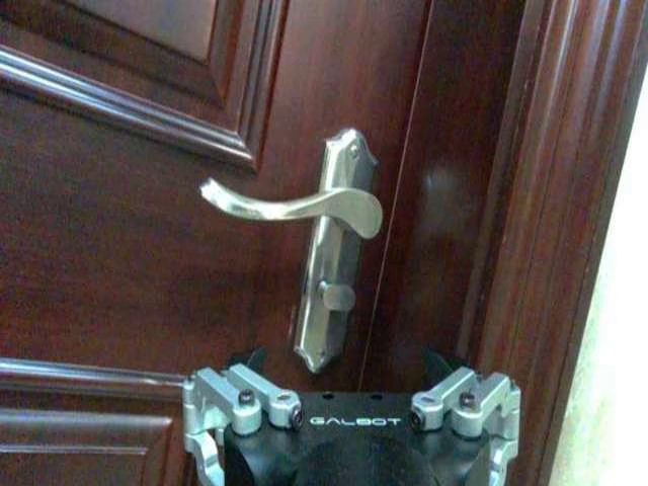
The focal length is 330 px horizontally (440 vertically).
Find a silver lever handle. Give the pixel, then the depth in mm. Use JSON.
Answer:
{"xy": [294, 208], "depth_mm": 216}

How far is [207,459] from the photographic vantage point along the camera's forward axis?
0.15 metres

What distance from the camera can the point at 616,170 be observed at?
196 mm

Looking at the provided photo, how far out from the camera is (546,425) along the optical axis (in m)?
0.21

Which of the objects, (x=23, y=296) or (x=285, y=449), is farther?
(x=23, y=296)

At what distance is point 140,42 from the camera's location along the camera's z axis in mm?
221

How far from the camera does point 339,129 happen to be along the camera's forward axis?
27.1 centimetres

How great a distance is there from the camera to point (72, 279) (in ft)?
0.74

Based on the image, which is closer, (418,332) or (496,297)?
(496,297)

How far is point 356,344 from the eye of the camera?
0.975ft

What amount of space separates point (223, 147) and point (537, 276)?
0.22m

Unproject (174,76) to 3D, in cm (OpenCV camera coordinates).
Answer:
(-10.9, -9.1, 23.1)

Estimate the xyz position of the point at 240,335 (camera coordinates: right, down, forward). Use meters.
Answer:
(-0.071, 0.053, 0.265)

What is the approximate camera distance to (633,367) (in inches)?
11.21

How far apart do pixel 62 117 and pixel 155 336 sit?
12.7cm

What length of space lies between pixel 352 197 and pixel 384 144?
0.08 metres

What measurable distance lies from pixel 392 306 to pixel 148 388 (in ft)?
0.65
